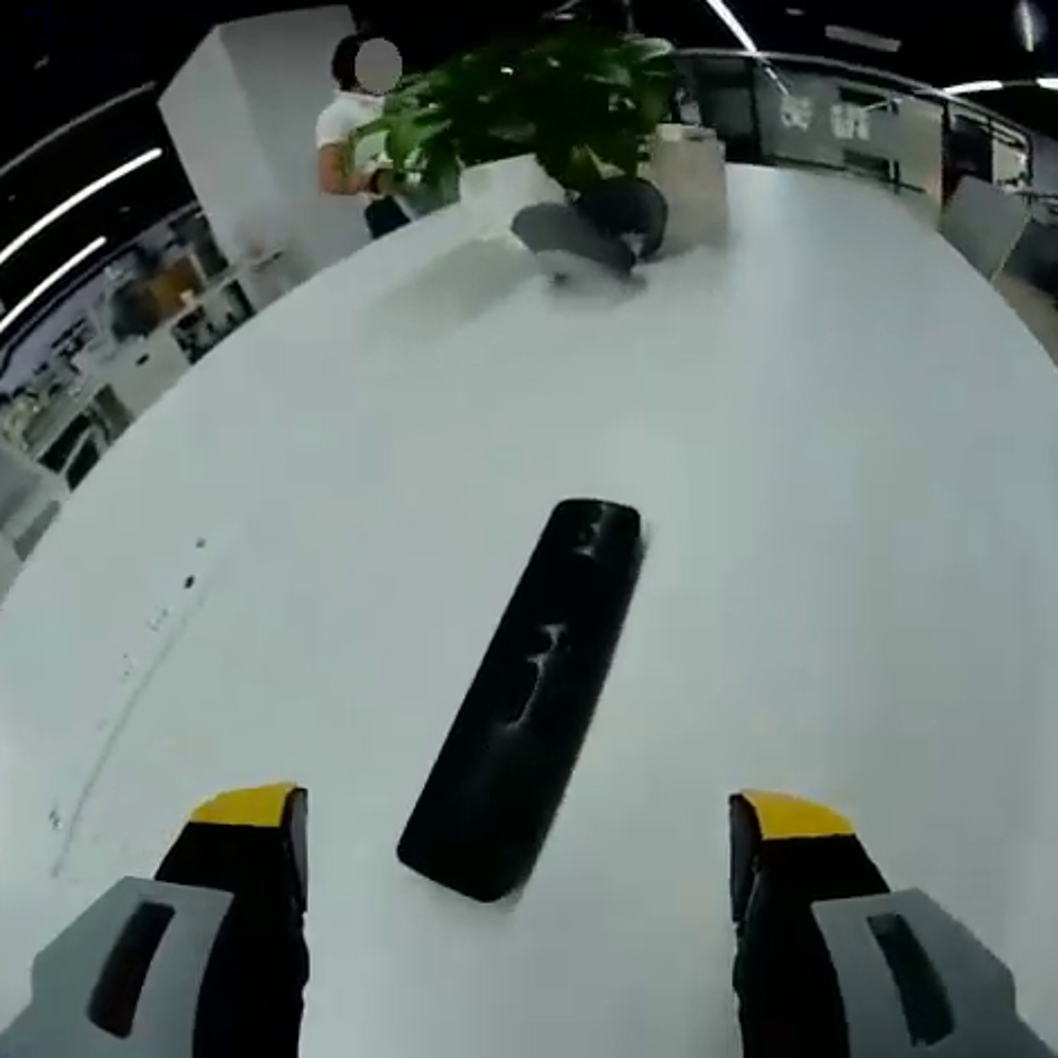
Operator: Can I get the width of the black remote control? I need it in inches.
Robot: 1.6 inches or so.
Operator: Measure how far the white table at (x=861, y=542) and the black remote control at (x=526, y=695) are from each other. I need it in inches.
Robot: Close to 6.0 inches.
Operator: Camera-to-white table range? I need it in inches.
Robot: Depth: 6.5 inches.
